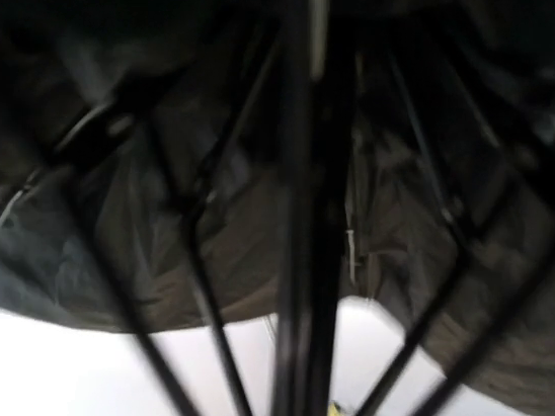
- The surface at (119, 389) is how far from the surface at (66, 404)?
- 8.1 centimetres.
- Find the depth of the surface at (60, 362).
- 64.7 centimetres.
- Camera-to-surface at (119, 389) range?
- 69.9 centimetres.
